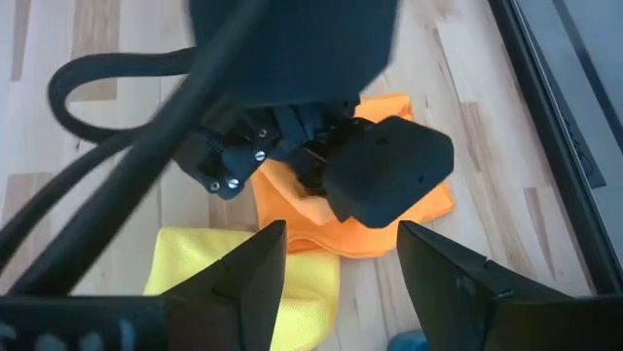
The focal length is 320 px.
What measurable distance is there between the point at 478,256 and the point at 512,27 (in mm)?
473

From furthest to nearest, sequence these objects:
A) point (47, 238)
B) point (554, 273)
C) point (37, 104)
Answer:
point (554, 273), point (37, 104), point (47, 238)

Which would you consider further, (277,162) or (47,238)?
(47,238)

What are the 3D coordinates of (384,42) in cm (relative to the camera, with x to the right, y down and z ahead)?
(2.2, -4.1, 9.5)

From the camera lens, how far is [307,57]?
0.090m

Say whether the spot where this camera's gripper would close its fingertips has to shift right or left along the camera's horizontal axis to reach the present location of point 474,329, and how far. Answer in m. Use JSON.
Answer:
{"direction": "right", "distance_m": 0.023}

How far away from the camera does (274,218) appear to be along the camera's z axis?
30.0 centimetres

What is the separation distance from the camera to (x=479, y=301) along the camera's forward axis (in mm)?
62

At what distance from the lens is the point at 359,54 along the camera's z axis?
9.5 centimetres

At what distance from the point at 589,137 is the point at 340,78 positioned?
1850 millimetres

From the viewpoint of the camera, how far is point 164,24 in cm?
36.3

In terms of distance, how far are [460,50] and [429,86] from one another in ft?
0.262

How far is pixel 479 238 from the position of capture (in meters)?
0.343

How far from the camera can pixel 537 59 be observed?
407 mm

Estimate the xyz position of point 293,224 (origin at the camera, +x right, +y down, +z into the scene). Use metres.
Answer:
(-0.017, 0.043, 0.288)

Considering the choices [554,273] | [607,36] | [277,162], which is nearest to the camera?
[277,162]

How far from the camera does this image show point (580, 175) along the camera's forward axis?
14.42 inches

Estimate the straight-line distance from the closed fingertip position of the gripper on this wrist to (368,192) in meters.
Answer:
0.038

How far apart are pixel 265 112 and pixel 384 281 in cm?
22.4

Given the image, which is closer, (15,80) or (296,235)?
(296,235)

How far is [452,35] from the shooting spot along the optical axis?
424 millimetres

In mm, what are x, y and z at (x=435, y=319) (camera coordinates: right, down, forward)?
(31, 36, 80)

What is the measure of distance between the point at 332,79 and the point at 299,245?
21.5cm

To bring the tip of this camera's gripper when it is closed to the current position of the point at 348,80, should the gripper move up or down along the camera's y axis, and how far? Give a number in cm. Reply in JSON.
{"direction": "up", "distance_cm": 4.9}

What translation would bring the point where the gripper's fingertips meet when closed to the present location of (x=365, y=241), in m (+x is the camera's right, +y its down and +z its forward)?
(0.039, 0.040, 0.183)

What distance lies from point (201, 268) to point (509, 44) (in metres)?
0.473

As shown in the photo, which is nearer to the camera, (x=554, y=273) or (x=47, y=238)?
(x=47, y=238)
